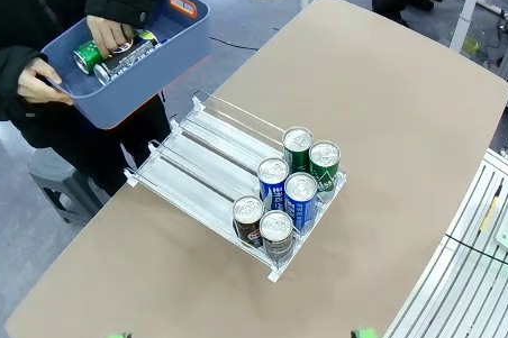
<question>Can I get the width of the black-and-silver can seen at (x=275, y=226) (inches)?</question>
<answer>That'd be about 1.8 inches.</answer>
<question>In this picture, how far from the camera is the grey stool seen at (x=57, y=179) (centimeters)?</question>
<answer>I'd estimate 144.9 centimeters.</answer>
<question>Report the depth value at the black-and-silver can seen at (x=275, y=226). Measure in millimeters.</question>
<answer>623 millimeters or so.</answer>
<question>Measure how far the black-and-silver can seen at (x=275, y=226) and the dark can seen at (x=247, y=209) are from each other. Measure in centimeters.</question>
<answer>Somewhere around 5.4 centimeters.</answer>
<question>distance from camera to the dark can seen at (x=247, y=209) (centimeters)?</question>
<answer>64.1 centimeters from the camera.</answer>
